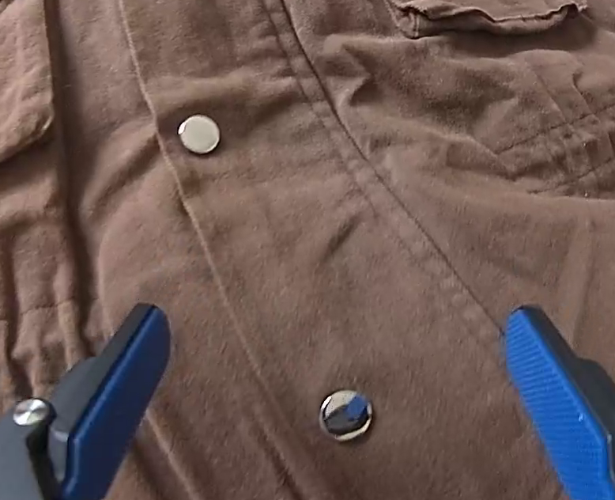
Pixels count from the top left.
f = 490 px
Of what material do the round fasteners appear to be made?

The round fasteners appear to be made of shiny metal.

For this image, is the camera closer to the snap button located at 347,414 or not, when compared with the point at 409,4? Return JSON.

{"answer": true}

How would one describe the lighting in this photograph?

Fairly even and adequately bright

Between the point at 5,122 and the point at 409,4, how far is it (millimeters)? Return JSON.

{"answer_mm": 180}

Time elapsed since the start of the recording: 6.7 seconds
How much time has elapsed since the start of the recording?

The elapsed time since the start of the recording is 6.7 seconds.

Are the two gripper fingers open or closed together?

The two gripper fingers are open, with a wide gap between them.

